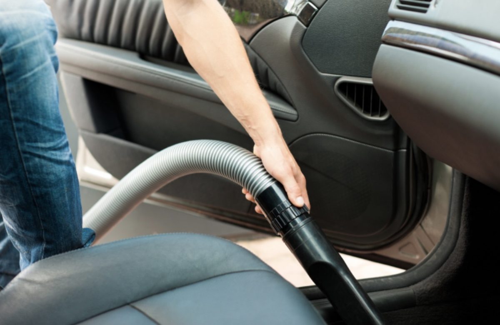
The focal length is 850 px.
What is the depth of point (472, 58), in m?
1.498
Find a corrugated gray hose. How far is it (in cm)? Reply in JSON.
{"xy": [174, 169], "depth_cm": 194.1}
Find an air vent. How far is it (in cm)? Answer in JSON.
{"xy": [361, 97], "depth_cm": 194.4}
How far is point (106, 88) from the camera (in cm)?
234.9
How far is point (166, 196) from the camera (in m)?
2.394
